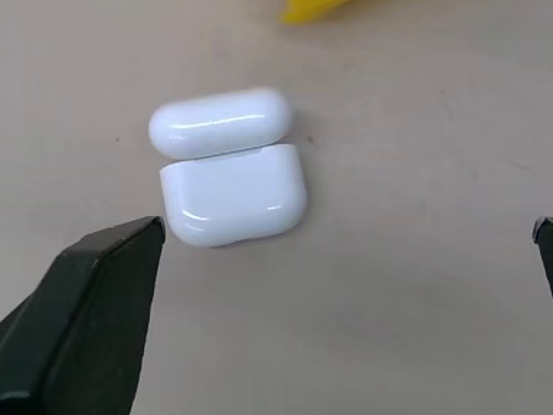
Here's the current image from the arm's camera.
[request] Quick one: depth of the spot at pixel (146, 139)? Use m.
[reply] Around 0.211 m.
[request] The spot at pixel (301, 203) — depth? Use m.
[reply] It's about 0.198 m away.
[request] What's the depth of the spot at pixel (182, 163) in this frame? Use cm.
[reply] It's about 19.0 cm away.
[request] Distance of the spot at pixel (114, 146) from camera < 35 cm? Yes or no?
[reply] yes
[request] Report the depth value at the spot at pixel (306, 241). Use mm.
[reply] I'd say 205 mm.
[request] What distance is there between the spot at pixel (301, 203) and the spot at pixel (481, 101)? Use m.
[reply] It comes to 0.086 m.
